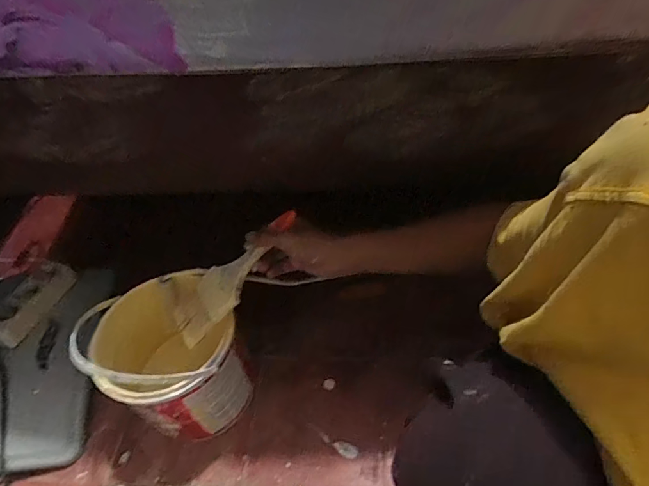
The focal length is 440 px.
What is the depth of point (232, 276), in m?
0.55
